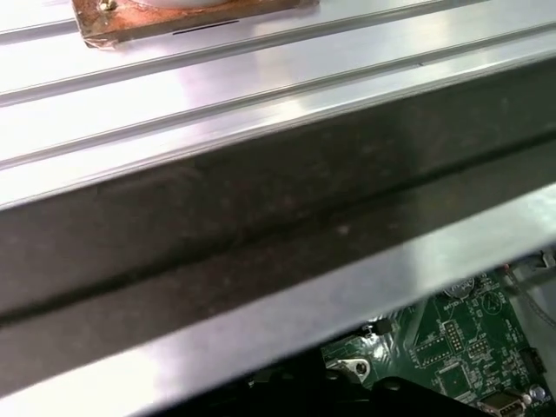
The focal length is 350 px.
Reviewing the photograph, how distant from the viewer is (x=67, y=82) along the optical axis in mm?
205

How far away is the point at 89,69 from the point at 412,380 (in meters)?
0.26

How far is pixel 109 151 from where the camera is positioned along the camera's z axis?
0.20 m

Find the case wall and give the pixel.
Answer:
(260,218)

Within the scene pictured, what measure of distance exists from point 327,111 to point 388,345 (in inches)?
5.77

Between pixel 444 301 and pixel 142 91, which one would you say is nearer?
pixel 444 301

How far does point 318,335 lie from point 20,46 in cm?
26.2

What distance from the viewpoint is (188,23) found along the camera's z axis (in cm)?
22.0

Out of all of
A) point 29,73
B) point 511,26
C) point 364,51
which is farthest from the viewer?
point 511,26

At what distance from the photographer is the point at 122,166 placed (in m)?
0.20

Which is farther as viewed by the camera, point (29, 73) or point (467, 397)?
point (29, 73)

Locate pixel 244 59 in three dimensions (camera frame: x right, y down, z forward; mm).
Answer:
(-21, -101, 226)

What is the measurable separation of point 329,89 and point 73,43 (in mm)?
164

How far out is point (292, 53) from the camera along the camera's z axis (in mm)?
232

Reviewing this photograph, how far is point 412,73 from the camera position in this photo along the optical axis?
24.3cm

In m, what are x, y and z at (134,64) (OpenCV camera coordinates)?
(-0.089, -0.093, 0.213)

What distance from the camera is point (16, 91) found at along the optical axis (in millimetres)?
200

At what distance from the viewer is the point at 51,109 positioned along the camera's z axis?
7.91 inches
